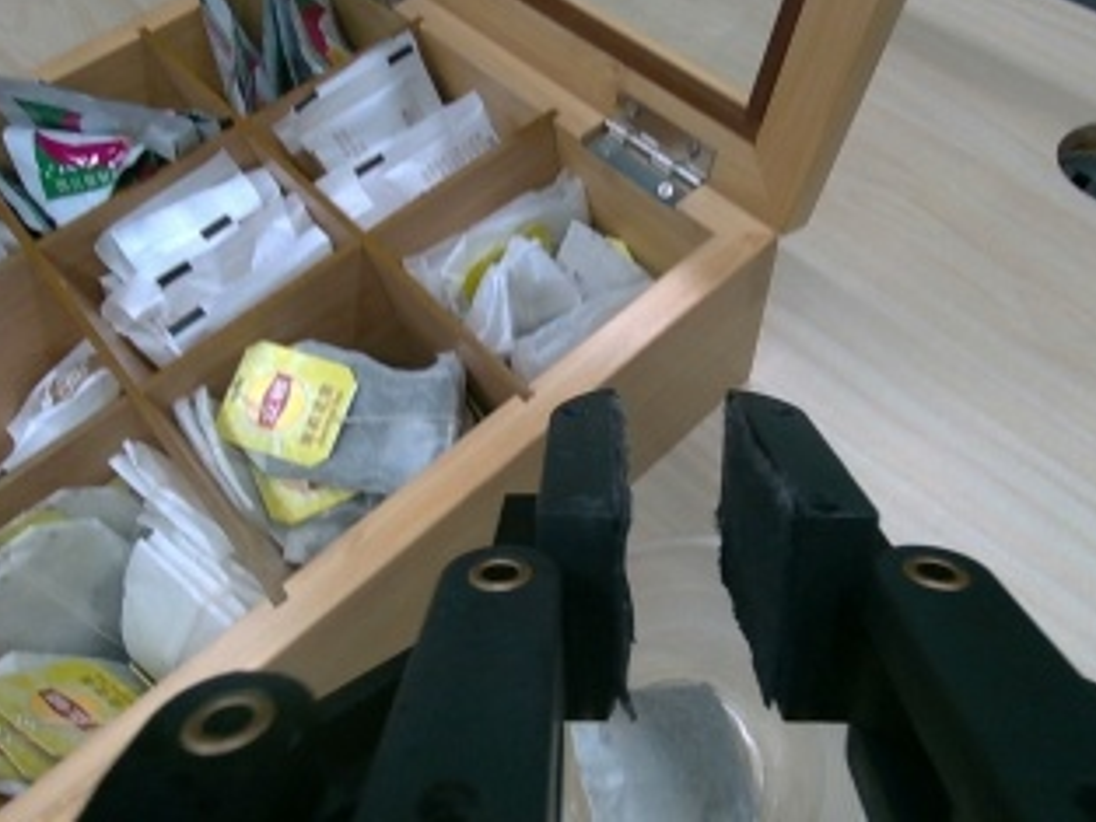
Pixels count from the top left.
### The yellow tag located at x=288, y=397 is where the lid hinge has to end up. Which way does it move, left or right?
Left

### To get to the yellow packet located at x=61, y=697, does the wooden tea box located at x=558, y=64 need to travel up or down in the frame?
Down

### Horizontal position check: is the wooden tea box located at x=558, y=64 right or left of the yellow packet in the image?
Right

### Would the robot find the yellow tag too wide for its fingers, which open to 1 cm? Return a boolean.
True

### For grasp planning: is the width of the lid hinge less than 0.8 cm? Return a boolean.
False

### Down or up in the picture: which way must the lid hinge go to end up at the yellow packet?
Down

